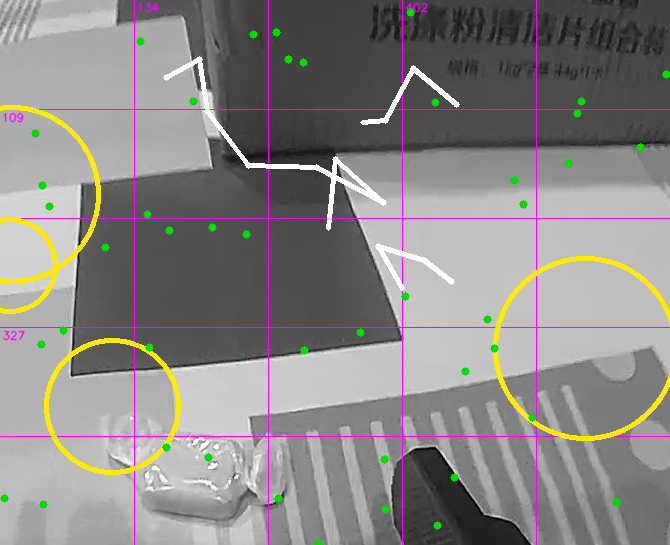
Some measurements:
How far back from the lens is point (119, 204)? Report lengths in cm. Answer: 21.5 cm.
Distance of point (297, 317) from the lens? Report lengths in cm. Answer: 18.7 cm.
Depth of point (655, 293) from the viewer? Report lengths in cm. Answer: 20.9 cm.
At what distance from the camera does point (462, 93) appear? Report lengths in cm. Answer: 22.9 cm.
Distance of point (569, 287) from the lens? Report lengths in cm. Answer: 20.6 cm.
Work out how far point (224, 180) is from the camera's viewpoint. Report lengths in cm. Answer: 22.7 cm.
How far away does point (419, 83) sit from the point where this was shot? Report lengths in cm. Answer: 22.3 cm.
